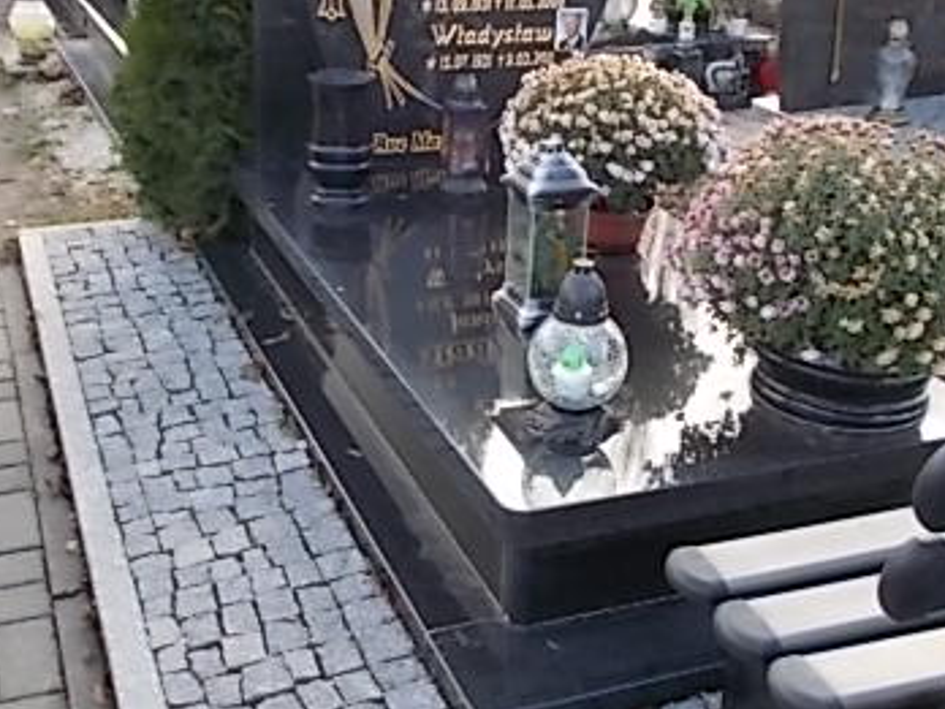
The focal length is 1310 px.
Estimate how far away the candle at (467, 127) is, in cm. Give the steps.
Edges: (469, 73), (465, 195)
Physical span: about 33.4 cm
Span in the image = sqrt((469 - 465)^2 + (195 - 73)^2) = 122 px
Distance from the camera = focal length * physical span / span in the image = 1310 * 33.4 / 122 = 358.6 cm
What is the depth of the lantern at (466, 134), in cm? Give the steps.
Edges: (469, 73), (464, 195)
Physical span: about 33.2 cm
Span in the image = sqrt((469 - 464)^2 + (195 - 73)^2) = 122 px
Distance from the camera = focal length * physical span / span in the image = 1310 * 33.2 / 122 = 356.5 cm
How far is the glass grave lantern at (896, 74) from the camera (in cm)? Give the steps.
Edges: (898, 17), (892, 118)
Physical span: about 32.4 cm
Span in the image = sqrt((898 - 892)^2 + (118 - 17)^2) = 101 px
Distance from the camera = focal length * physical span / span in the image = 1310 * 32.4 / 101 = 420.2 cm
